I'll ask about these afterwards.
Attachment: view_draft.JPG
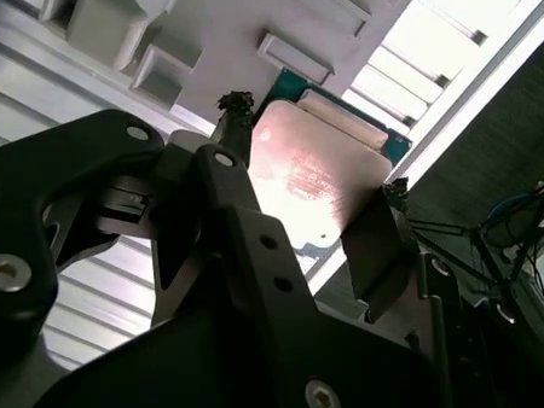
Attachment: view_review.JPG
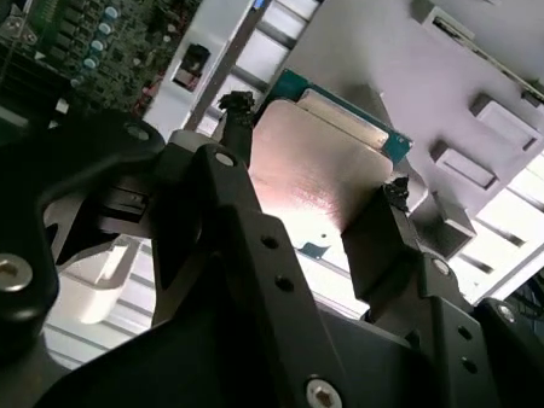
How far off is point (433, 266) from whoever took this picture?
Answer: 11.7 cm
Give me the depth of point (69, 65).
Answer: 34.8 cm
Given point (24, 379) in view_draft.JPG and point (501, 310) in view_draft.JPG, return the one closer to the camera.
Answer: point (24, 379) in view_draft.JPG
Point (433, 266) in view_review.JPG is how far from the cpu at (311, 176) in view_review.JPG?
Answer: 4.4 cm
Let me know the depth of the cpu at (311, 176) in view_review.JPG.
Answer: 14.2 cm
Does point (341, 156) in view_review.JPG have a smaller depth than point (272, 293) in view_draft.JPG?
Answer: no
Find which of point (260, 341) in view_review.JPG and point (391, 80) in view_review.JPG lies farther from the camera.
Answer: point (391, 80) in view_review.JPG
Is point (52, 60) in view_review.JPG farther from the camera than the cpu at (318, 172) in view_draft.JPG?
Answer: yes
